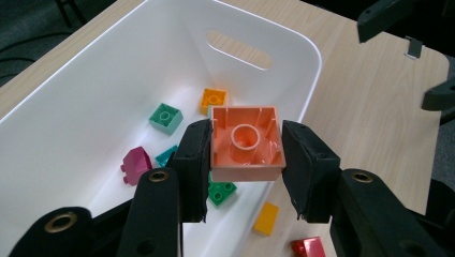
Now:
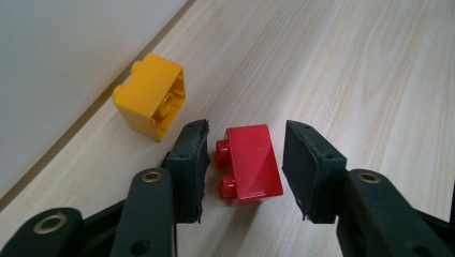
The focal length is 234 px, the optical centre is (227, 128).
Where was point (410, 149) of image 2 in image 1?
hidden
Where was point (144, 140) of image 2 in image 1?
[257, 236]
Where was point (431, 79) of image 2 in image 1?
[406, 190]
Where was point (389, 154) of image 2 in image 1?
hidden
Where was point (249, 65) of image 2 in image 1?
hidden
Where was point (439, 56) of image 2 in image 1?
[410, 174]
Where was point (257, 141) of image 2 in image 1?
[316, 245]
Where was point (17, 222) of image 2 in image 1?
out of view
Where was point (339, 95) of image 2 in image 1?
hidden
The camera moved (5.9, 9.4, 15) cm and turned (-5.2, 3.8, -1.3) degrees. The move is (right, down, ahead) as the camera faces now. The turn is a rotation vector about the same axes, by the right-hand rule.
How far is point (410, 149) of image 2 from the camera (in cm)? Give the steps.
Same point in image 1: hidden, so can't triangulate
Depth ~ 14.5 cm
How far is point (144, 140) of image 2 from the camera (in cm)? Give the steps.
Same point in image 1: (257, 236)
Lens distortion: small
Corrected for the turn = (257, 236) rotated by (5.2, -3.8, 1.3) degrees = (238, 211)
Disparity in x = 238 - 144 = 94 px
Pixels from centre = 238 - 227 = 11 px
Depth = (focal length * move right - pixels from centre * move ahead) / disparity = (234 * 5.9 - 11 * 15) / 94 = (1380.6 - 165) / 94 = 1215.6 / 94 = 12.9 cm
